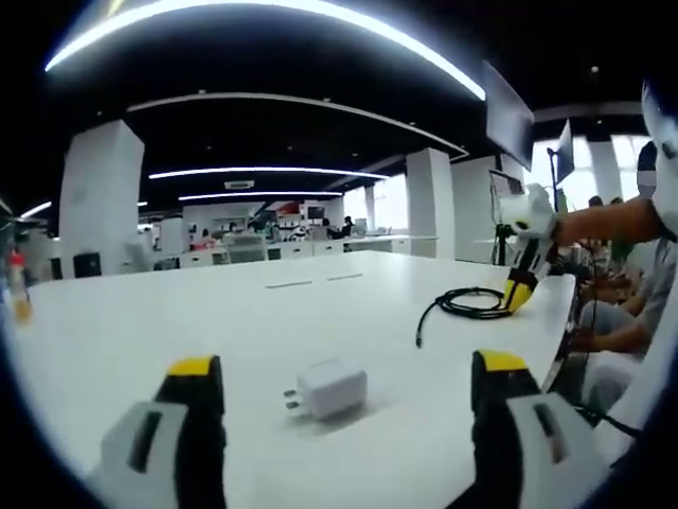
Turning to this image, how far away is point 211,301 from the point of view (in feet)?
1.450

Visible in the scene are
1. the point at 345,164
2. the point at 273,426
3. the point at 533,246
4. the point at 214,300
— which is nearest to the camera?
the point at 273,426

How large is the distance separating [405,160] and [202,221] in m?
5.705

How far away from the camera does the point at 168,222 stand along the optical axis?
1963 millimetres

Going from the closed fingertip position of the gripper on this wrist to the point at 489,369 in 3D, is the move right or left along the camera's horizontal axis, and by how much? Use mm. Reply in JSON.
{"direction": "right", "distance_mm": 66}

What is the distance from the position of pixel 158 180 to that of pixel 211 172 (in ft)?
5.100

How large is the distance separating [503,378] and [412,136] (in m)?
4.864

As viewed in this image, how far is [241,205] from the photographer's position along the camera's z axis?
5.668m

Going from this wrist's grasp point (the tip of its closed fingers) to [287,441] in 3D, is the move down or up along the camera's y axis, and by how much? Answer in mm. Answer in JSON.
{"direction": "down", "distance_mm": 83}

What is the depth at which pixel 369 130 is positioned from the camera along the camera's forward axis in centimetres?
381.7

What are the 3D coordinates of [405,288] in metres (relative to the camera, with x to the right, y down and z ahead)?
(0.147, 0.083, 0.511)

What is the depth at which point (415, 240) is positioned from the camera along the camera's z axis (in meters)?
4.112

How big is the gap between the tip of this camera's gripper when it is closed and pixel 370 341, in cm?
16.5

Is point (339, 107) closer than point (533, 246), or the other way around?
point (533, 246)

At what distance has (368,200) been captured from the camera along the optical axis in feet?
19.714

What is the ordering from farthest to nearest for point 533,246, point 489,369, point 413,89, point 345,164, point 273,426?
point 345,164, point 413,89, point 533,246, point 273,426, point 489,369

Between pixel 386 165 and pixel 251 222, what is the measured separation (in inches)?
156.81

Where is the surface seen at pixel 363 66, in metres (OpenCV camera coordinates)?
(0.248, -2.264, 1.972)

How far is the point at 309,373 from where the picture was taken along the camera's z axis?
15.0 centimetres

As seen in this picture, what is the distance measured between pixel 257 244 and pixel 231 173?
3.850 meters

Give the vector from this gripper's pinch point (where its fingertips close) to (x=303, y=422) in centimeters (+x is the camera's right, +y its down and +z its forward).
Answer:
(-2.8, 8.1, 1.1)

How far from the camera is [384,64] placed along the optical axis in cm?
192.1

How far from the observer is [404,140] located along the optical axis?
13.867 feet

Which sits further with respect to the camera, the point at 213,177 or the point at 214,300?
the point at 213,177

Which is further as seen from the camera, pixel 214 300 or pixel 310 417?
pixel 214 300

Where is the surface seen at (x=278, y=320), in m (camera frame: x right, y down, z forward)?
(-0.110, 0.112, 0.352)

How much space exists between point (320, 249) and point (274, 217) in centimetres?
365.2
